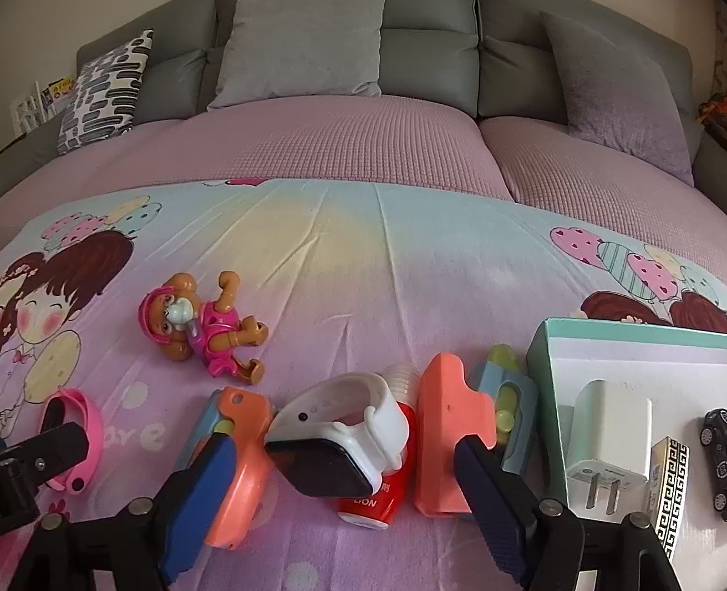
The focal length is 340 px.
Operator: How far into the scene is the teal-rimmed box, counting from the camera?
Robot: 0.143 m
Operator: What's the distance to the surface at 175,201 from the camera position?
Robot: 0.312 m
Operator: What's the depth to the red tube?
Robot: 0.100 m
